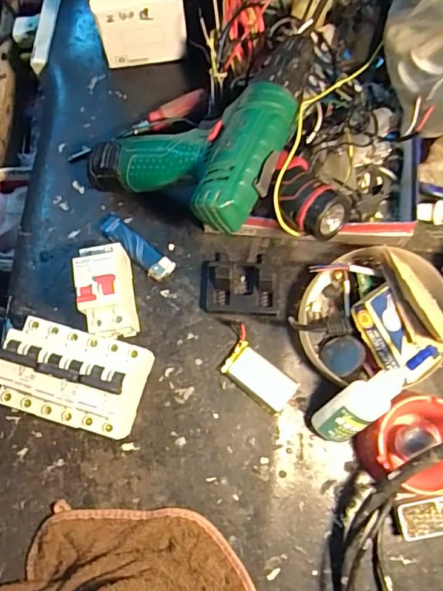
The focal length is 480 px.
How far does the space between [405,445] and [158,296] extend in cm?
25.5

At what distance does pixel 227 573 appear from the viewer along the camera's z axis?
1.314ft

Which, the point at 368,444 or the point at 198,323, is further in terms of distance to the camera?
the point at 198,323

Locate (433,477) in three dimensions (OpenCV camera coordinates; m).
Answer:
(0.175, 0.151, 0.394)

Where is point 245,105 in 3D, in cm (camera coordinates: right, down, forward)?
(2.0, -15.5, 40.0)

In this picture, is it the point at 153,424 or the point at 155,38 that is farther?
the point at 155,38

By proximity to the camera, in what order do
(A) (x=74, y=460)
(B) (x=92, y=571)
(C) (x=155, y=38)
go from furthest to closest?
(C) (x=155, y=38) > (A) (x=74, y=460) > (B) (x=92, y=571)

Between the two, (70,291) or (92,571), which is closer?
(92,571)

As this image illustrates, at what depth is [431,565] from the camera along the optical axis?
0.41m

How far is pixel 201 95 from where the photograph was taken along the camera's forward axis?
1.600 feet

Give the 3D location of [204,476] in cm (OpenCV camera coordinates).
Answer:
(-1.5, 16.1, 42.7)

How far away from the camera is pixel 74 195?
49.9 centimetres

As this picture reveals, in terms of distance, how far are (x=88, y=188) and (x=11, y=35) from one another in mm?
250

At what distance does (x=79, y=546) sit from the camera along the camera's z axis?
40.3cm

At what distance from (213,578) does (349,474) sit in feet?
0.48

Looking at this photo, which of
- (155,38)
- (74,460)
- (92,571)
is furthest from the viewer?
(155,38)

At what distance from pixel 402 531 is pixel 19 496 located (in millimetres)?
335

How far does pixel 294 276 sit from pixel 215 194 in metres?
0.14

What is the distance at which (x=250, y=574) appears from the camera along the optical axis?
407mm

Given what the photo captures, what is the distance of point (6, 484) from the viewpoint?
429mm

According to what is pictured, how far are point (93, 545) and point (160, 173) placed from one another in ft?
1.06

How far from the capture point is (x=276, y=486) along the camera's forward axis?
16.73 inches

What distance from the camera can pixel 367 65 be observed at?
46.9cm
